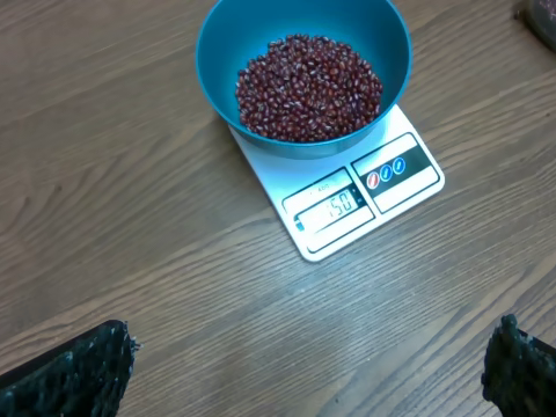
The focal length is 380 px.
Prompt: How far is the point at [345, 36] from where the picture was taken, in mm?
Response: 350 mm

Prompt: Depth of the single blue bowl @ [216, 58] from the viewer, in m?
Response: 0.32 m

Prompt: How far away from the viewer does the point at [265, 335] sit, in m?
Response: 0.33 m

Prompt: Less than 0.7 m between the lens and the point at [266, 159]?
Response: Yes

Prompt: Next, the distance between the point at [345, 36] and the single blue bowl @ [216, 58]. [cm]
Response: 12 cm

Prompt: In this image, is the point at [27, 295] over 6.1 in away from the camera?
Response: Yes

